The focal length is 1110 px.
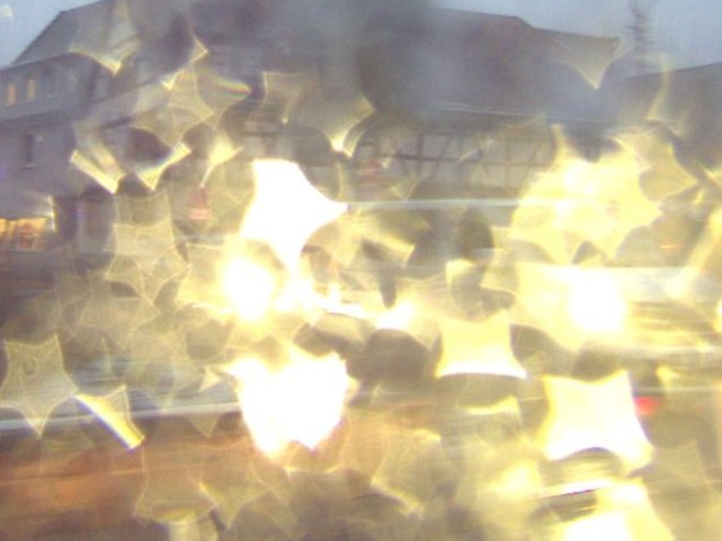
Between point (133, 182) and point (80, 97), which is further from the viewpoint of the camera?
point (80, 97)

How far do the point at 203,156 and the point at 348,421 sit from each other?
96.7 feet

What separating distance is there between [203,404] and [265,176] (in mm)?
29803

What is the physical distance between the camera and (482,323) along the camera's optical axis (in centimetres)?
1144

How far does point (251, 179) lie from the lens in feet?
119

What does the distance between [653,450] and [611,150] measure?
1244 cm

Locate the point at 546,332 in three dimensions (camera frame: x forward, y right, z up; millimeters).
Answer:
(10565, 1598, -528)

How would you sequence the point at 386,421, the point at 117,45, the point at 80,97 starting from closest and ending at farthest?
the point at 386,421
the point at 117,45
the point at 80,97

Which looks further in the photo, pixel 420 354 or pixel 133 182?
pixel 133 182

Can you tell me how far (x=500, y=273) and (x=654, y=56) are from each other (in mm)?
10559

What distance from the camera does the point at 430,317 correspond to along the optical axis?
12256mm

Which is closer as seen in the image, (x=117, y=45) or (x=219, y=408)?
(x=219, y=408)

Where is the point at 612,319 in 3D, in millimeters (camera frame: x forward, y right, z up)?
(10338, 2108, -407)

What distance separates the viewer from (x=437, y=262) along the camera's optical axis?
1217 cm

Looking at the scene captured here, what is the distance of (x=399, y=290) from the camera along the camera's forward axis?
1290 cm

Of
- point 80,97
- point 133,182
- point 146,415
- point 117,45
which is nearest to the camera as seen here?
point 146,415

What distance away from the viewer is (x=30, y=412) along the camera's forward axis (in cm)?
627

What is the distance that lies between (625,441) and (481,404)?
156 cm

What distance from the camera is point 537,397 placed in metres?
10.6

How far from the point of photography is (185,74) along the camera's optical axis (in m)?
35.6

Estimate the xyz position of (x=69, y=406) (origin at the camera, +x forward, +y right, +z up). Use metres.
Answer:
(6.64, -1.78, -0.81)

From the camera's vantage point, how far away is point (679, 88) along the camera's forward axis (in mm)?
22449

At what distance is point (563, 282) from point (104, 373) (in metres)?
4.31
